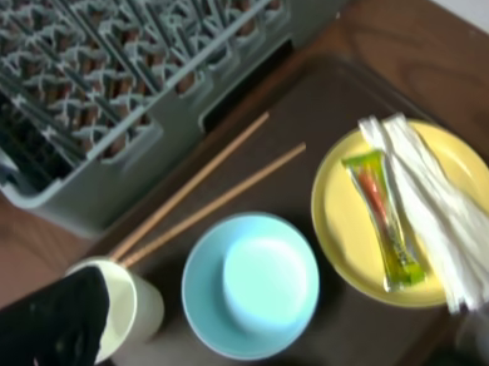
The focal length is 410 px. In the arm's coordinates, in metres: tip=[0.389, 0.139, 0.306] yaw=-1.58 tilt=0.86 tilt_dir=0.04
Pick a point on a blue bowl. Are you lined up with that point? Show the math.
Blue bowl: at (251, 277)
Going straight down, the gripper lands at: (325, 330)
Gap right in the image ≈ -0.071 m
Gap up in the image ≈ 0.048 m
Image right, in the arm's axes = (cos(yaw), sin(yaw)) = (cos(-1.58), sin(-1.58)) = (-0.009, -1.000)
Image up, in the arm's axes = (-sin(yaw), cos(yaw)) = (1.000, -0.009)
Move = gap right * image right + gap up * image up = -0.071 * (-0.009, -1.000) + 0.048 * (1.000, -0.009) = (0.049, 0.071) m
New position = tip + move = (0.389, 0.139) + (0.049, 0.071) = (0.438, 0.210) m
Distance to move = sqrt(0.049^2 + 0.071^2) = 0.086 m
Lined up (within 0.02 m)? 0.086 >= 0.02, so no
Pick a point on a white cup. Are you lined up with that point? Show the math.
White cup: at (134, 317)
Going straight down, the gripper lands at: (325, 330)
Gap right in the image ≈ -0.150 m
Gap up in the image ≈ 0.008 m
Image right, in the arm's axes = (cos(yaw), sin(yaw)) = (cos(-1.58), sin(-1.58)) = (-0.009, -1.000)
Image up, in the arm's axes = (-sin(yaw), cos(yaw)) = (1.000, -0.009)
Move = gap right * image right + gap up * image up = -0.150 * (-0.009, -1.000) + 0.008 * (1.000, -0.009) = (0.009, 0.150) m
New position = tip + move = (0.389, 0.139) + (0.009, 0.150) = (0.398, 0.289) m
Distance to move = sqrt(0.009^2 + 0.150^2) = 0.150 m
Lined up (within 0.02 m)? 0.150 >= 0.02, so no
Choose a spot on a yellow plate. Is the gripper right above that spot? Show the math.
Yellow plate: at (340, 217)
Going straight down, the gripper lands at: (325, 330)
Gap right in the image ≈ 0.017 m
Gap up in the image ≈ 0.107 m
Image right, in the arm's axes = (cos(yaw), sin(yaw)) = (cos(-1.58), sin(-1.58)) = (-0.009, -1.000)
Image up, in the arm's axes = (-sin(yaw), cos(yaw)) = (1.000, -0.009)
Move = gap right * image right + gap up * image up = 0.017 * (-0.009, -1.000) + 0.107 * (1.000, -0.009) = (0.107, -0.018) m
New position = tip + move = (0.389, 0.139) + (0.107, -0.018) = (0.496, 0.121) m
Distance to move = sqrt(0.107^2 + (-0.018)^2) = 0.109 m
Lined up (within 0.02 m)? 0.109 >= 0.02, so no
